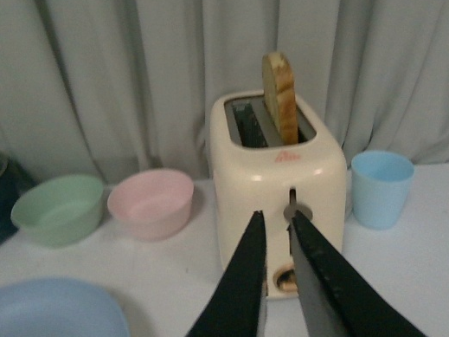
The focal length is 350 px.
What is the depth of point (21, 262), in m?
0.444
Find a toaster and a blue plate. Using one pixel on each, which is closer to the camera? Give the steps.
Toaster: pixel (278, 179), depth ≈ 29.9 cm
Blue plate: pixel (36, 313), depth ≈ 36.2 cm
Comparison: 29.9 < 36.2
Closer: toaster
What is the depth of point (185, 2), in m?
0.425
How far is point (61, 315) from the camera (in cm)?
35.7
